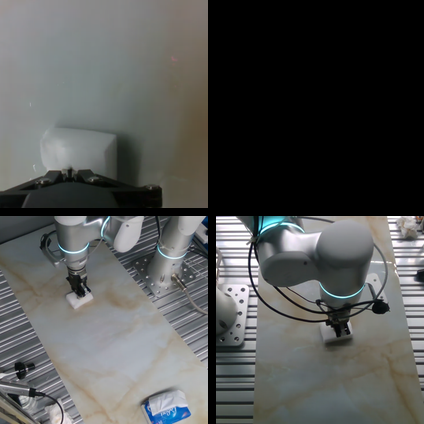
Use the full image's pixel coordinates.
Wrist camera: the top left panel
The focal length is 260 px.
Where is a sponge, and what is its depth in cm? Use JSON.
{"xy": [77, 151], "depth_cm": 23.3}
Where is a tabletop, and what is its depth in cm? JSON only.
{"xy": [119, 68], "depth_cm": 24.2}
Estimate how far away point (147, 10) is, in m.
0.228
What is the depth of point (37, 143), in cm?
27.6
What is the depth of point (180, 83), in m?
0.228
